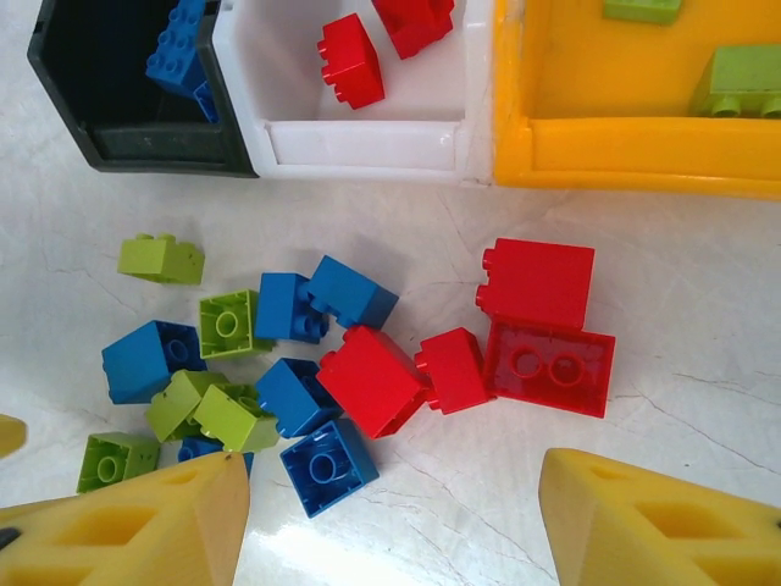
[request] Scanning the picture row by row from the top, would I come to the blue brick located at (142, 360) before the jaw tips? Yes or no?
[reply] Yes.
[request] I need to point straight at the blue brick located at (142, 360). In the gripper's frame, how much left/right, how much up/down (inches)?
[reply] To center the blue brick located at (142, 360) on the tool axis, the gripper moves 5.0 inches to the left and 2.6 inches down.
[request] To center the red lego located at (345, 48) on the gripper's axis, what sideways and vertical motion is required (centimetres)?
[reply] The in-plane displacement from the gripper axis to the red lego located at (345, 48) amounts to 2.2 centimetres to the left and 7.8 centimetres up.
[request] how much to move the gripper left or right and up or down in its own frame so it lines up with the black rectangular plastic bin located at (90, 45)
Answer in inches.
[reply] The in-plane displacement from the gripper axis to the black rectangular plastic bin located at (90, 45) amounts to 6.6 inches to the left and 3.2 inches up.
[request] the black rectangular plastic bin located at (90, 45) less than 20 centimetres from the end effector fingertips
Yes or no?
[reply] No.
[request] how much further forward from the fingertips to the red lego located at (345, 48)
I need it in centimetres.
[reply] About 19.7 centimetres, forward only.
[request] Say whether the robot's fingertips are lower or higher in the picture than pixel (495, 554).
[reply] In the picture, the robot's fingertips appear higher than pixel (495, 554).
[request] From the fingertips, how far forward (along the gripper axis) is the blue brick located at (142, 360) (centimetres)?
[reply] About 13.8 centimetres, forward only.
